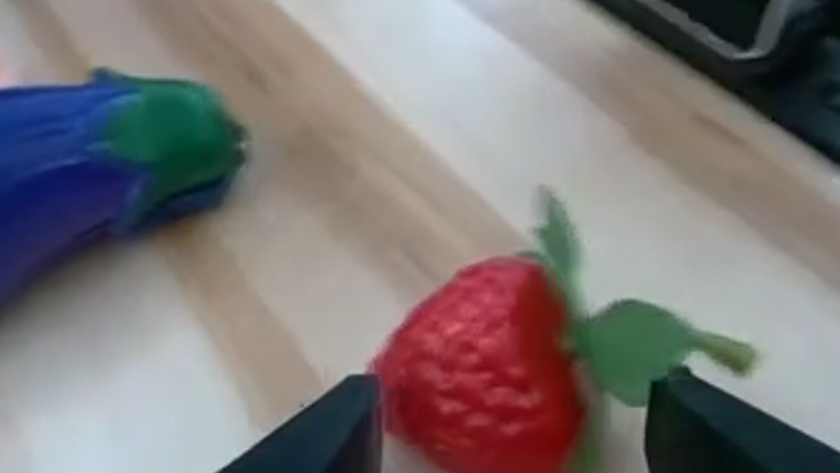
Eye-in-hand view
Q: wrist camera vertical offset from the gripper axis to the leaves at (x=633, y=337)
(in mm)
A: up 6
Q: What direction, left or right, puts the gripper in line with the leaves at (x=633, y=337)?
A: right
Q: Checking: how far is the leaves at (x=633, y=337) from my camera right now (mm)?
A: 115
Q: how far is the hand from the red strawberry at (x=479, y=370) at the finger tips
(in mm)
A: 7
